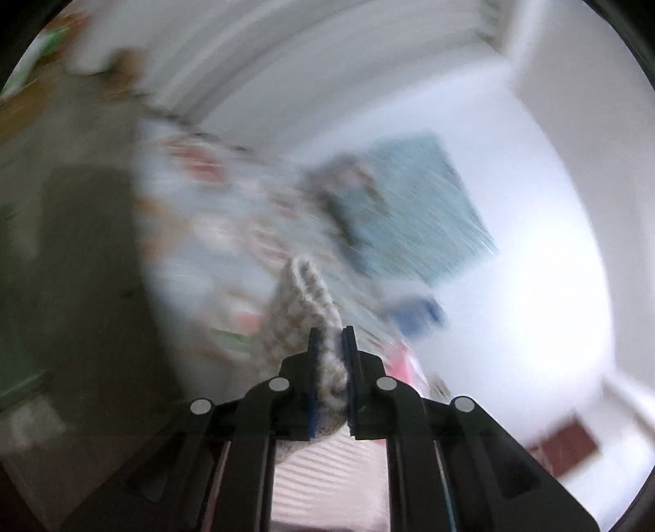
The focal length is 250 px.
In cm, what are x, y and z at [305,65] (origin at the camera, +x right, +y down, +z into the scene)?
(-11.1, -119.9, 105.6)

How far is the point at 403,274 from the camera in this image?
212.7cm

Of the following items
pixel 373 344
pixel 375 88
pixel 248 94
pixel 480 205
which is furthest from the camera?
pixel 480 205

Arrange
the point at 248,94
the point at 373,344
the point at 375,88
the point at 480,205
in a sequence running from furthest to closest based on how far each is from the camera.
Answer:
the point at 480,205, the point at 375,88, the point at 248,94, the point at 373,344

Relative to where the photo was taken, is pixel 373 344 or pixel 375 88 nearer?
pixel 373 344

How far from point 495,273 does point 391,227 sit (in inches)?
42.28

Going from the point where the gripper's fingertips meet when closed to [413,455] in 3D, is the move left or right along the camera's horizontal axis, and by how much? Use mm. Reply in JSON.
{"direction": "right", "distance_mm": 22}

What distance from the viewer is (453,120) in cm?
183.0

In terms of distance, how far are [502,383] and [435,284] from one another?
1314mm

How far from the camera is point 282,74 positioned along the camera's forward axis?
1.05m

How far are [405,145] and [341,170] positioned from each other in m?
0.70

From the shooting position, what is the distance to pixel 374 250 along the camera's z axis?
215.6 centimetres

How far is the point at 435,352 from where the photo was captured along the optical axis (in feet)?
6.74

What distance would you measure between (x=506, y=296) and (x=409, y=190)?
132.4 cm

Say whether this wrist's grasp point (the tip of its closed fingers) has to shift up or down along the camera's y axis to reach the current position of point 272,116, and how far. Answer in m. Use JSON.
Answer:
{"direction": "up", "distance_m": 1.053}

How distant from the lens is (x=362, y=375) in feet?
0.27

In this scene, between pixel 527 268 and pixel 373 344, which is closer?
pixel 373 344

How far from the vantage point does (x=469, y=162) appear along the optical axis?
6.102ft

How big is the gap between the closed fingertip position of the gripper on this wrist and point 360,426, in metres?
0.07

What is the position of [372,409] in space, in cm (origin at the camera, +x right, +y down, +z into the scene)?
(1.5, 4.2, 6.9)

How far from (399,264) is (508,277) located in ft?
3.52

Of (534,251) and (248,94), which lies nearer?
(248,94)

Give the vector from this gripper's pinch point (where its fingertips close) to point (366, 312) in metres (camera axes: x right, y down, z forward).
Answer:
(0.140, 0.094, 0.709)

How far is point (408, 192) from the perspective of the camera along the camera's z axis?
80.76 inches

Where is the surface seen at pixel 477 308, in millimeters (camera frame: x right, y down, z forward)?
(1359, 301, 1928)

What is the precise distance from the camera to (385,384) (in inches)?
2.98

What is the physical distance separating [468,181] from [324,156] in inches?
51.66
